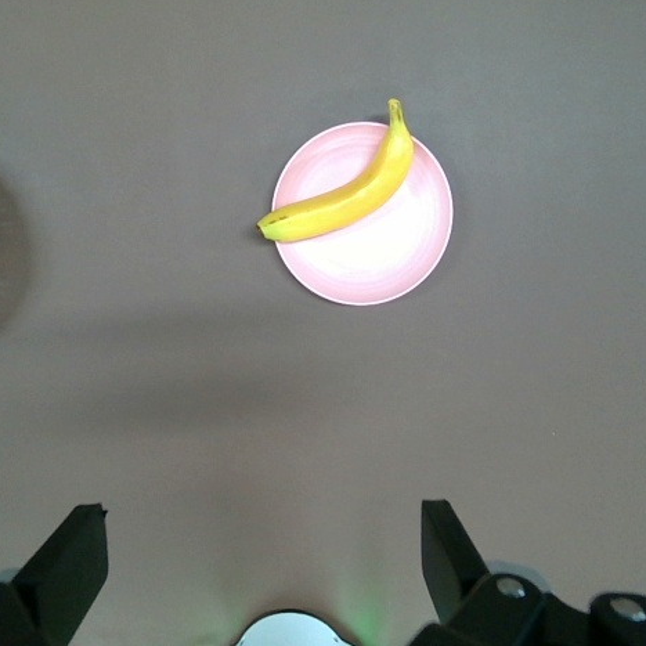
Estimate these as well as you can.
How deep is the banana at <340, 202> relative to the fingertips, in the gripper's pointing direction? 16.3 in
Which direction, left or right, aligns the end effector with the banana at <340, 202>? right
